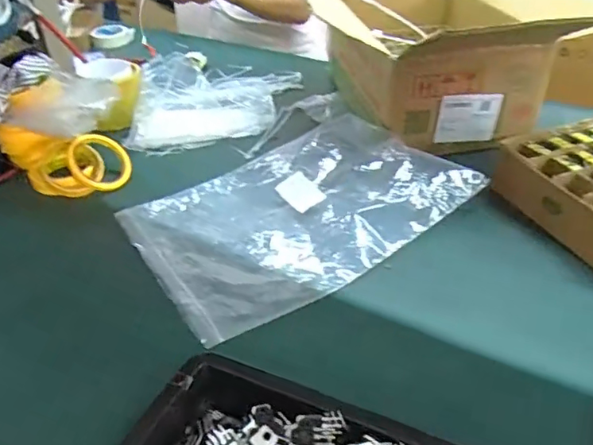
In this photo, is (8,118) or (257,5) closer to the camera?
(8,118)

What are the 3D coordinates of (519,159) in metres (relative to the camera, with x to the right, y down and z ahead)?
(0.299, -0.085, 0.721)

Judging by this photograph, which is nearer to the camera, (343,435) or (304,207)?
(343,435)

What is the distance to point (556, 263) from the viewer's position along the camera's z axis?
648mm

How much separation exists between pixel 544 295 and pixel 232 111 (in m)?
0.642

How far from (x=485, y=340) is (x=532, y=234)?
0.614 ft

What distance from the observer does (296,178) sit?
2.634ft

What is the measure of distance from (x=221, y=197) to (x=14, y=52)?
1.501ft

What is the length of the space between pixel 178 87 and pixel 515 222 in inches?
26.63

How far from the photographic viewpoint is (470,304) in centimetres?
61.6

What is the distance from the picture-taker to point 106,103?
2.821 feet

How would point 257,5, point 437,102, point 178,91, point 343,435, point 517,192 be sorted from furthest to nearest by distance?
point 257,5 > point 178,91 > point 437,102 > point 517,192 > point 343,435

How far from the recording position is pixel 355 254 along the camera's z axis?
0.679 meters

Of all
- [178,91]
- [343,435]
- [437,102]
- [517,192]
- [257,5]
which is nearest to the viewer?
[343,435]

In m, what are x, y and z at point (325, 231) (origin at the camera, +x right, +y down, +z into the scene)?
(0.038, 0.012, 0.711)

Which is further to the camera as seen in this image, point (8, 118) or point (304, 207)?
point (8, 118)

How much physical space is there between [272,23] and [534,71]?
2.955 ft

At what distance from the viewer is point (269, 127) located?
0.983 metres

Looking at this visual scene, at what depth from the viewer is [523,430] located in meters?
0.477

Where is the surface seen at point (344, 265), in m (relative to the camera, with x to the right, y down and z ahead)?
(0.060, 0.054, 0.667)

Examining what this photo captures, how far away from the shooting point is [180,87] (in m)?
1.051

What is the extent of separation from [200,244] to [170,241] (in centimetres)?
4.1

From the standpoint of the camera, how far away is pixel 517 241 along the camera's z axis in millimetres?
677
